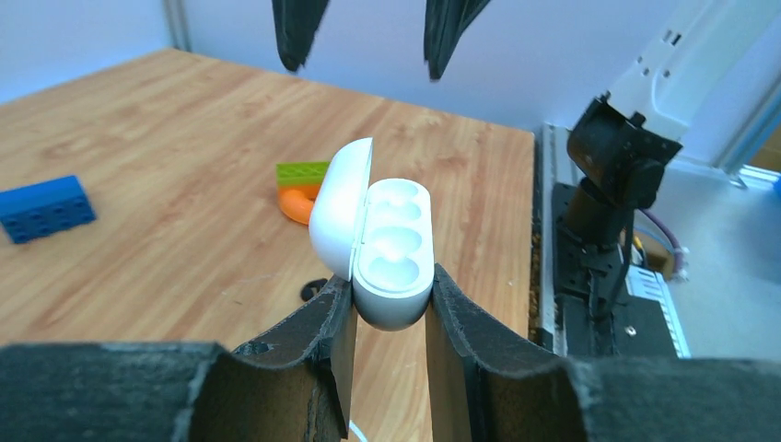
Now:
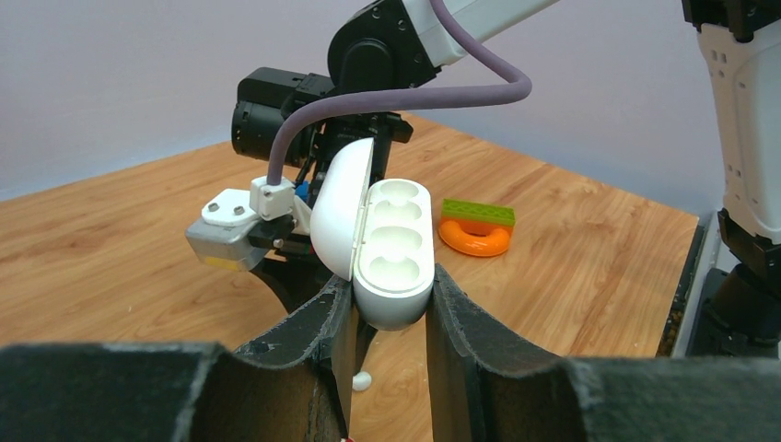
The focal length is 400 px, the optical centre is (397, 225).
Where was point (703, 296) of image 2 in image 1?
[554, 215]
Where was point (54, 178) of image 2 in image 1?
out of view
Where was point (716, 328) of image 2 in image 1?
[572, 244]
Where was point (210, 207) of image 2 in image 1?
out of view
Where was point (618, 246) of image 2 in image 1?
[472, 178]
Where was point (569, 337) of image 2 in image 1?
hidden
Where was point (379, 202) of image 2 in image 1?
moved
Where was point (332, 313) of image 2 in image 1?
on the gripper
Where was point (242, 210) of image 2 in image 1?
out of view
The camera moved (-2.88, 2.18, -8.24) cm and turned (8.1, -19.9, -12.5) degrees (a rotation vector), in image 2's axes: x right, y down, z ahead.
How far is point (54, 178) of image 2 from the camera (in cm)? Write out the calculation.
In image 1: out of view, so can't triangulate
Depth by eye ≈ 54.9 cm
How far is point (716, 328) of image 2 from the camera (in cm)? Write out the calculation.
In image 1: (572, 244)
Lens distortion: small
Without the rotation = (572, 244) rotated by (-8.1, 19.9, 12.5) degrees = (766, 381)
Parallax in y = 381 - 328 = 53 px
Pixels from centre = 381 - 225 = 156 px
Depth = (focal length · move down - pixels from centre · move ahead) / parallax = (400 · 2.18 - 156 · (-8.24)) / 53 = (872 - (-1285.44)) / 53 = 2157.44 / 53 = 40.7 cm
